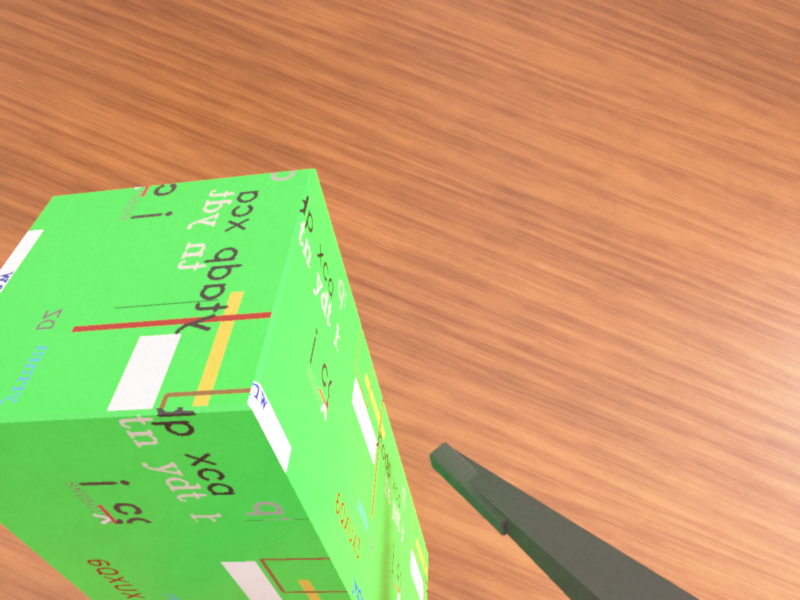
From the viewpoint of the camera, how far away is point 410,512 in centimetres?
25.7

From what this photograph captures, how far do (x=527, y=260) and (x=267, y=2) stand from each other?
0.254 metres

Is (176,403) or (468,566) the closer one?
(176,403)

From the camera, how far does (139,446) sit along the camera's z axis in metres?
0.118

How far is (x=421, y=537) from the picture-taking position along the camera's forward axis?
0.281 meters

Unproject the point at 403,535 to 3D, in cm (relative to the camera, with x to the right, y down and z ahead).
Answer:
(0.1, 8.4, 23.8)

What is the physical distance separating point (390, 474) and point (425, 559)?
3.37 inches

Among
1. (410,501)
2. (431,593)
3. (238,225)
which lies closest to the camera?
(238,225)

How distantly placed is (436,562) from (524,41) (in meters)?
0.349

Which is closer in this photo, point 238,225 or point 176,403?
point 176,403

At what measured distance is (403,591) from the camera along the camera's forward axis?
23.0 centimetres

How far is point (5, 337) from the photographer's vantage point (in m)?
0.130

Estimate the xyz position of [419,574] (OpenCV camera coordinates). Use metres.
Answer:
(0.008, 0.110, 0.268)

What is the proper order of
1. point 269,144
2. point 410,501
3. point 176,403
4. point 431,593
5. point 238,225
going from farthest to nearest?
1. point 269,144
2. point 431,593
3. point 410,501
4. point 238,225
5. point 176,403

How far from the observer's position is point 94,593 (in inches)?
6.60

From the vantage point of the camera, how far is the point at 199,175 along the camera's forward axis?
42.7 centimetres

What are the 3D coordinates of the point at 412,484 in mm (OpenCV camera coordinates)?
(7, 106, 384)

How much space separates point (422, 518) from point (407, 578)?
142mm

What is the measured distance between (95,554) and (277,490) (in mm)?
56

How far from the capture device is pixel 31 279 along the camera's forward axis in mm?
143

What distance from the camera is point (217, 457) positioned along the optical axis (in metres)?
0.119

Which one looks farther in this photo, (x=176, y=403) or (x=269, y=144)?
(x=269, y=144)

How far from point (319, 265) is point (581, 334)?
0.293 meters
